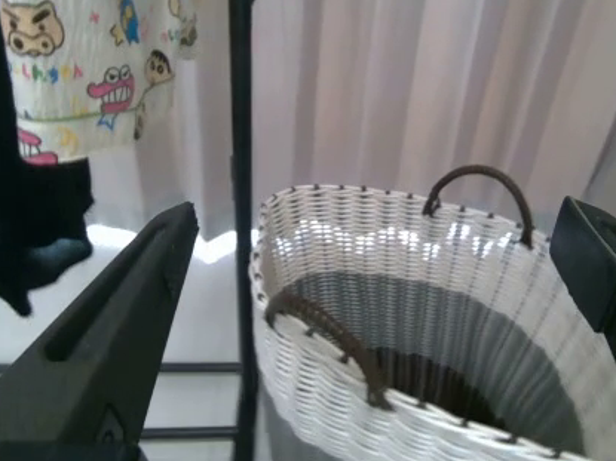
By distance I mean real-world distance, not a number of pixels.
<question>dist point (x=573, y=412) to point (x=414, y=355)? Tell me briefly.</question>
<answer>About 11.5 inches.</answer>
<question>how far away is point (x=373, y=418) from the camera in this shot
Answer in a sentence.</question>
<answer>The depth is 16.8 inches.</answer>
<question>Could you check if point (x=551, y=61) is closer to the camera than 88 inches? (Y/N)</question>
<answer>Y</answer>
<question>Does the camera see point (x=573, y=412) from a shorter distance than point (x=526, y=424)? (Y/N)</question>
<answer>Y</answer>
<question>Check which of point (x=423, y=285) and point (x=229, y=430) is farther from the camera. Answer in a sentence.</question>
<answer>That would be point (x=229, y=430).</answer>
<question>Camera-to-point (x=414, y=355) range? Tell me briefly.</question>
<answer>Around 31.8 inches.</answer>
